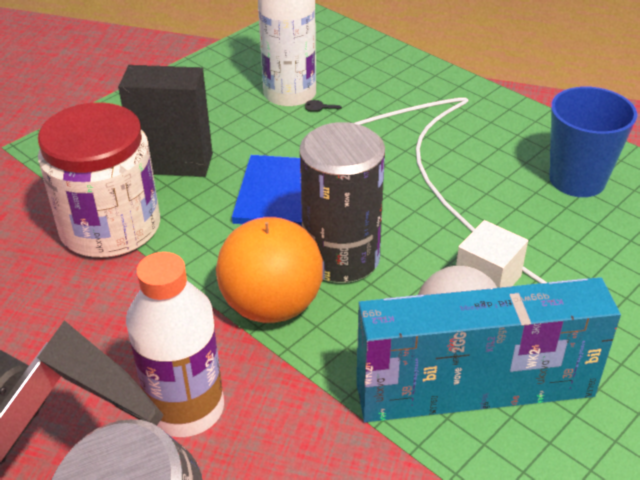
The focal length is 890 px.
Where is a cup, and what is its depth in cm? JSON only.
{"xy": [583, 149], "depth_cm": 78.2}
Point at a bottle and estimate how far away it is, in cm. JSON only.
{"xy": [175, 346], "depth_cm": 57.1}
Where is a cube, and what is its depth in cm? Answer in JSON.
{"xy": [494, 253], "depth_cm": 71.2}
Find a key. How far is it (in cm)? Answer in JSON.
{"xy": [319, 106], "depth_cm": 93.7}
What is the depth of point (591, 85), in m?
2.17
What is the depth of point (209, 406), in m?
0.63
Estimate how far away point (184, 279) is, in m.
0.56
